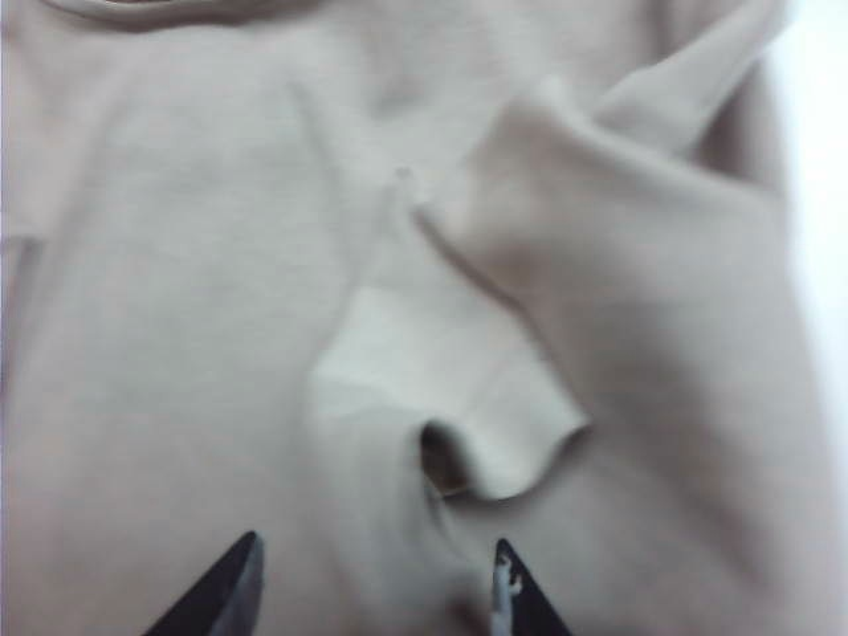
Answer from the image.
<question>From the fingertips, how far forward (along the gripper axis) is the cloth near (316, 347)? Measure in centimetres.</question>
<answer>9.4 centimetres</answer>
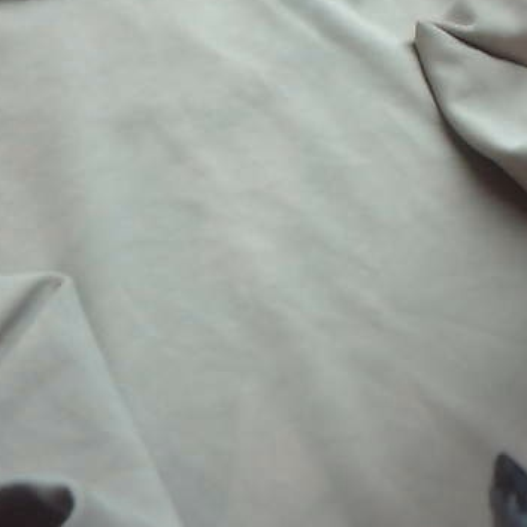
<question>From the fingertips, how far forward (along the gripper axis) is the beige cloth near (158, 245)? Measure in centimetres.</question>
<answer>10.4 centimetres</answer>
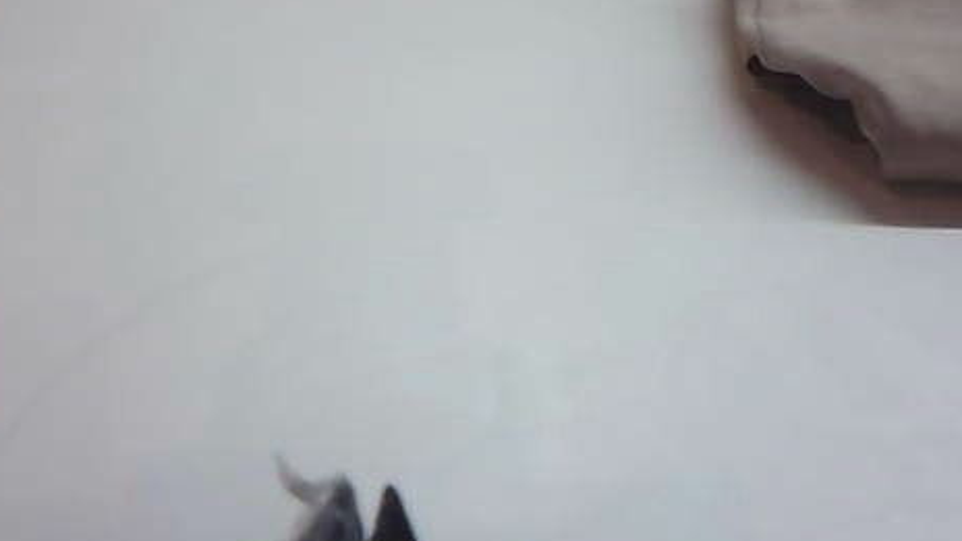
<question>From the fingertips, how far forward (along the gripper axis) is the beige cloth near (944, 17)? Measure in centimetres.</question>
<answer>27.1 centimetres</answer>
